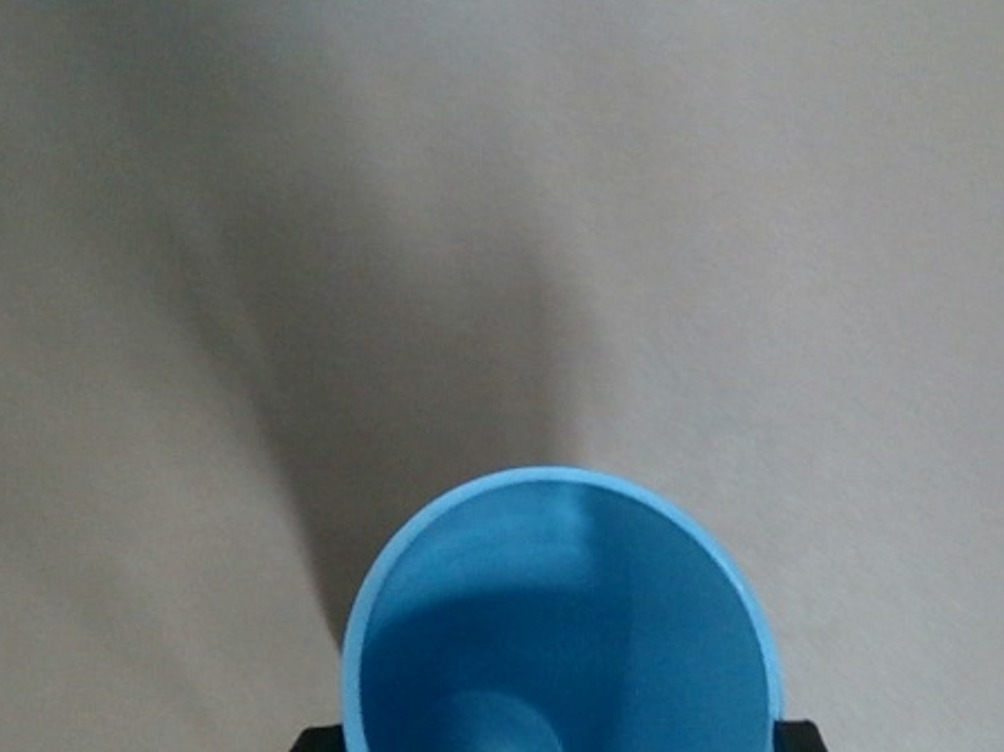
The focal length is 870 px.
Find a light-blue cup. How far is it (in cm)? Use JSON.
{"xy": [561, 688], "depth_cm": 20.5}
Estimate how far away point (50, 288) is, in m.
0.232
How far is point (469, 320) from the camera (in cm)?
24.3
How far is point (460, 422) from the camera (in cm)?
24.8
